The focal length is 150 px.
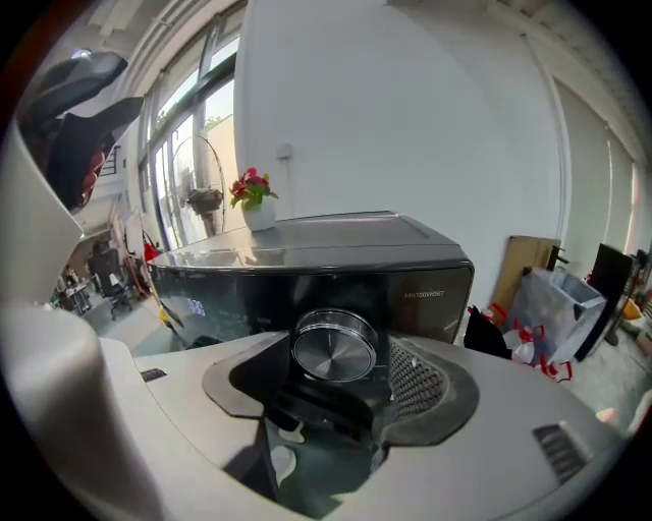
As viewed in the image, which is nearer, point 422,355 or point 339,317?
point 422,355

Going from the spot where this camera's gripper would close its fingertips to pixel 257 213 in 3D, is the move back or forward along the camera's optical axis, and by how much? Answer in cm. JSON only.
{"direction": "forward", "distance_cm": 22.6}

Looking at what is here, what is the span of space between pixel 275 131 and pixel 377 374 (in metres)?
1.133

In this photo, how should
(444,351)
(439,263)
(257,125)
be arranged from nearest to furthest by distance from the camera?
(444,351) → (439,263) → (257,125)

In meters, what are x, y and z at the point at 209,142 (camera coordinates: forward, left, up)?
(1.147, 1.340, 1.253)

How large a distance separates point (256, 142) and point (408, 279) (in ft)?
3.784

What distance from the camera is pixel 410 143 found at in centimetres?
62.0

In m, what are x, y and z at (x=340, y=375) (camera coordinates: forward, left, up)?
(0.097, -0.005, -0.087)

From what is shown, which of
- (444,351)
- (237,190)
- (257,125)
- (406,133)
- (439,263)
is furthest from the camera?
(257,125)

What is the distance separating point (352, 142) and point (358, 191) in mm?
264

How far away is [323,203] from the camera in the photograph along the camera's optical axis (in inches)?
33.25

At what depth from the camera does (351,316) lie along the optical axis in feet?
0.354

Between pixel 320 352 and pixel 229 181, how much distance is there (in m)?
1.699

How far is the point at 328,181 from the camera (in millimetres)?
794

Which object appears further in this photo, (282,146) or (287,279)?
(282,146)

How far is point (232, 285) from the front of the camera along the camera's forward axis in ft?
0.347

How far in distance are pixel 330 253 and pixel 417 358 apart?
0.278 feet

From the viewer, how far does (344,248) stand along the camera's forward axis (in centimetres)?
11.6

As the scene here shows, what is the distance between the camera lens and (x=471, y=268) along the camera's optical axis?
3.29 inches

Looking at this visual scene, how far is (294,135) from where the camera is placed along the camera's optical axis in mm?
728

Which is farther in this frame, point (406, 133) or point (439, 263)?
point (406, 133)

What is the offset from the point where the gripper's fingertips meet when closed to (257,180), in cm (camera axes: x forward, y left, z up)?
(21.2, 17.3, 23.8)

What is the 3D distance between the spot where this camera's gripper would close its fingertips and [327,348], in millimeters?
16

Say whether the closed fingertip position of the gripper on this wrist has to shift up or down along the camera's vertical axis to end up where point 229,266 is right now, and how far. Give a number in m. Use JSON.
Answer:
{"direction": "up", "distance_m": 0.047}

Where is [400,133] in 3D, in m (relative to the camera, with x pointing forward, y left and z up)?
(0.611, -0.341, 0.632)

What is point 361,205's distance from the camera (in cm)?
80.3

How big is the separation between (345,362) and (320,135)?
964 mm
